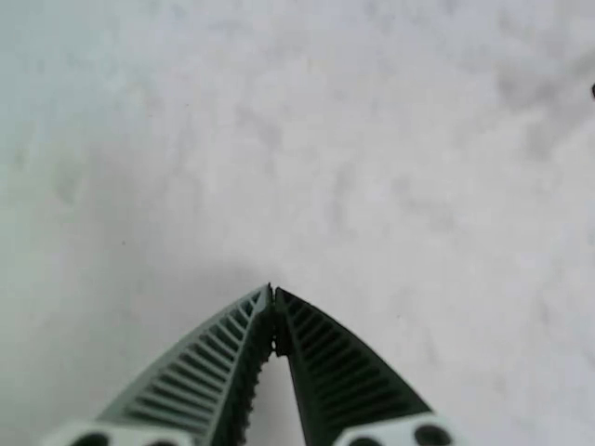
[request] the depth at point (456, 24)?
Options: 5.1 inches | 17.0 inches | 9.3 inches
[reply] 5.1 inches
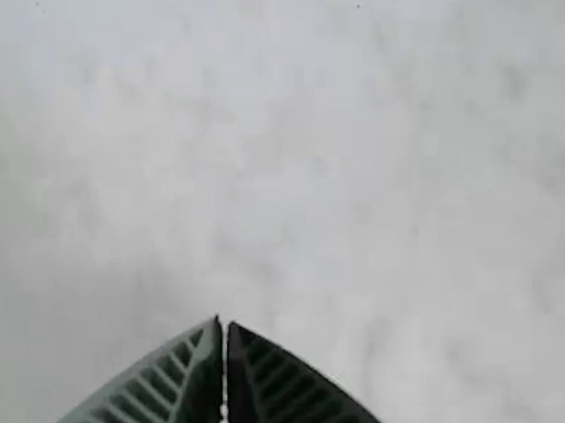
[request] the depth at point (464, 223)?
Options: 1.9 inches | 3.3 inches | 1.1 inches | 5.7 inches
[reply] 5.7 inches
